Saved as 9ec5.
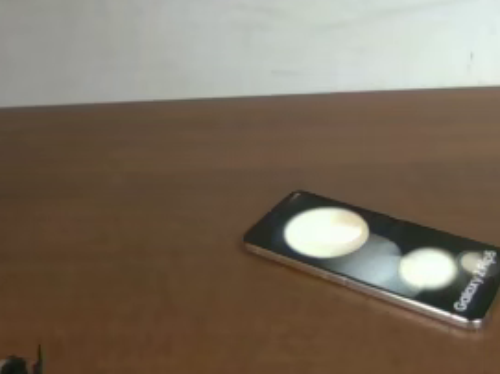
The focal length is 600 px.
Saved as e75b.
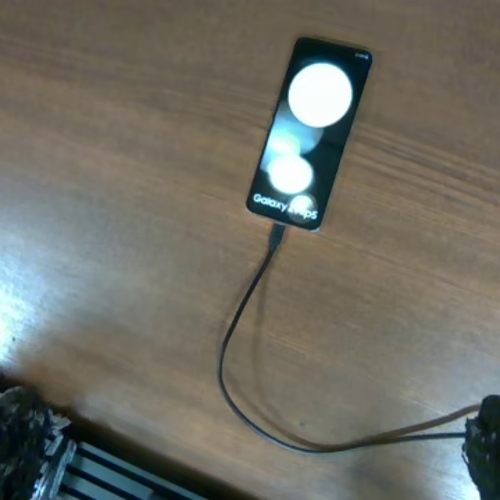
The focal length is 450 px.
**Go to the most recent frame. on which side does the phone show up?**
right

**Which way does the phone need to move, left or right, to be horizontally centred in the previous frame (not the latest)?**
left

